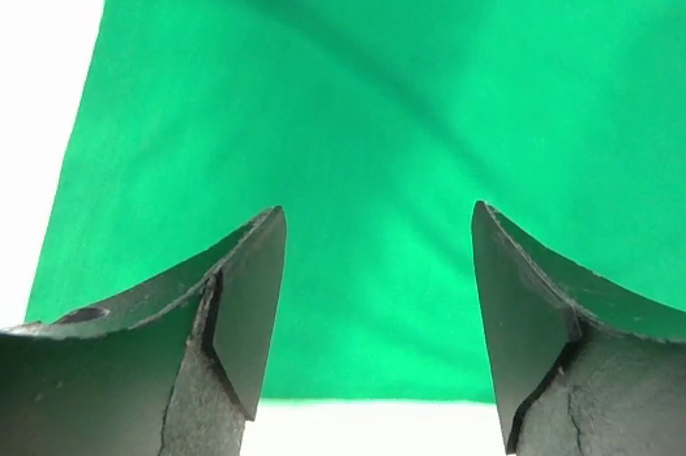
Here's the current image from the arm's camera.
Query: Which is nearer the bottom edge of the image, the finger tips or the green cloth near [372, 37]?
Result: the finger tips
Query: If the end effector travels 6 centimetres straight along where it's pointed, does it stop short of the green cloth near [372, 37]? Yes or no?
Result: yes
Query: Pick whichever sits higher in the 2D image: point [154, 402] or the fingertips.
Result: the fingertips
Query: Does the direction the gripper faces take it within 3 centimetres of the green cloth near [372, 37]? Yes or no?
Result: no
